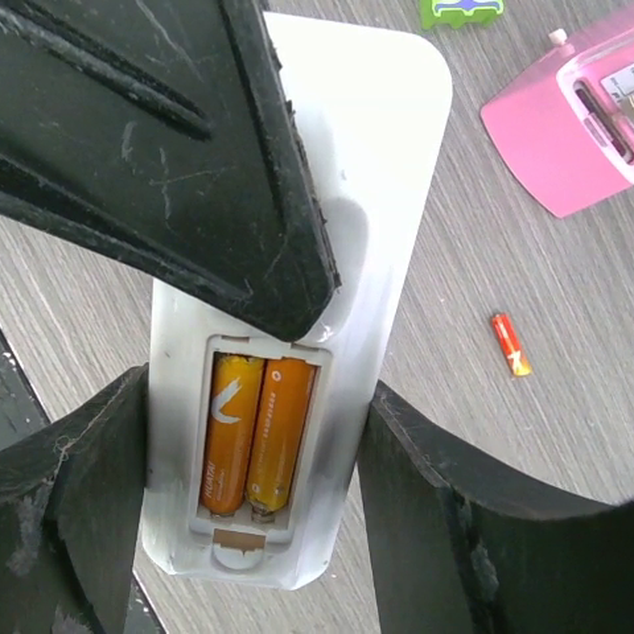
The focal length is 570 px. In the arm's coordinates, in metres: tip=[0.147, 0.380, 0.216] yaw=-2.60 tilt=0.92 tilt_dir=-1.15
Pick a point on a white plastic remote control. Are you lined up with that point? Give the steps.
White plastic remote control: pixel (377, 172)
Going straight down, the gripper lands at: (254, 383)
Offset right in the picture ≈ 0.014 m
Offset up in the picture ≈ 0.041 m
Picture right, in the arm's axes = (cos(yaw), sin(yaw)) = (cos(-2.60), sin(-2.60)) = (-0.857, -0.516)
Picture up, in the arm's axes = (-sin(yaw), cos(yaw)) = (0.516, -0.857)
Move = offset right × picture right + offset up × picture up = 0.014 × (-0.857, -0.516) + 0.041 × (0.516, -0.857) = (0.009, -0.042) m
Target = tip + move = (0.147, 0.380) + (0.009, -0.042) = (0.156, 0.338) m
Distance to move = √(0.009² + (-0.042)²) = 0.043 m
Lined up (within 0.02 m)? 0.043 ≥ 0.02, so no
